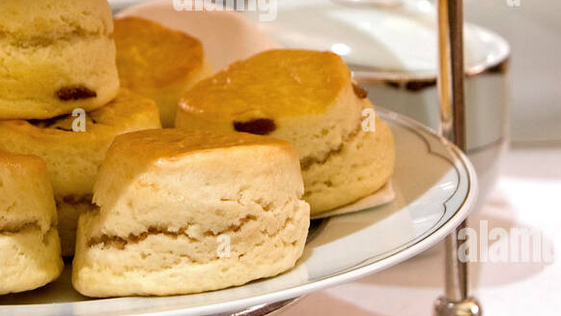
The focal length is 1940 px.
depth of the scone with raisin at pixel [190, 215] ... 495 mm
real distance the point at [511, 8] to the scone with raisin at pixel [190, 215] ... 262 mm
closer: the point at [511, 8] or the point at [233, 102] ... the point at [233, 102]
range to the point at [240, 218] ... 497 mm
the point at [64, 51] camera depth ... 518 mm
